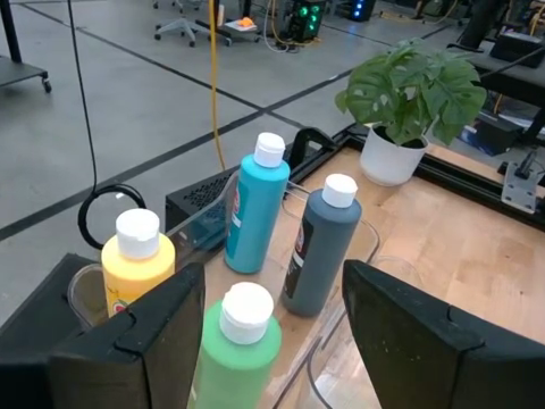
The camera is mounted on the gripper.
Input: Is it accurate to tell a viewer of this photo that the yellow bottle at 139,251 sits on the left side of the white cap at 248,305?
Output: yes
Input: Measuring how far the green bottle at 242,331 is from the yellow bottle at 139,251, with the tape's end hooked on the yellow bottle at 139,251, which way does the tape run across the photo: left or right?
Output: right
